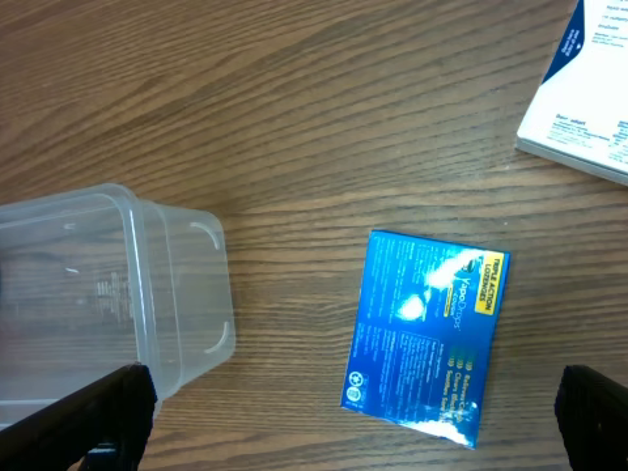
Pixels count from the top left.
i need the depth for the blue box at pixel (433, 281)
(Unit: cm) About 24.3cm.
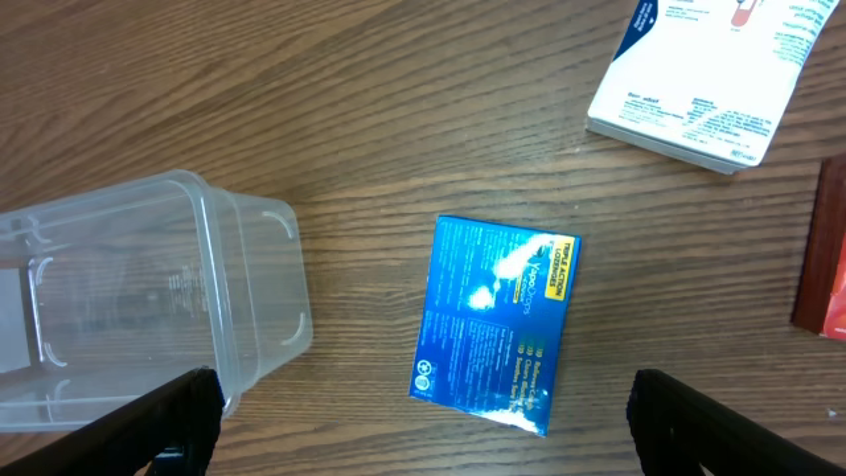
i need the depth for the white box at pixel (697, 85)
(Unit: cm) About 20.0cm.
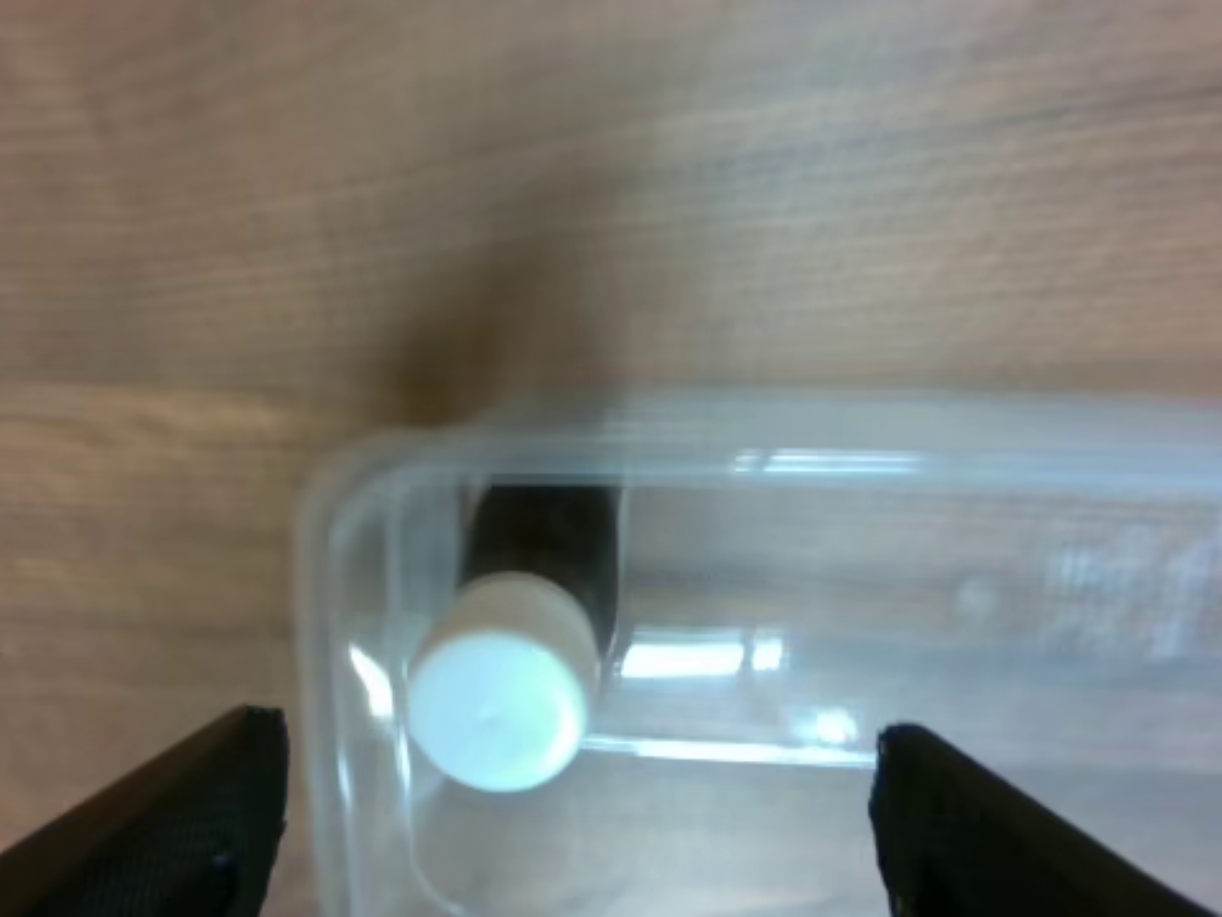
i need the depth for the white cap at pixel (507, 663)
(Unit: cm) About 12.4cm.
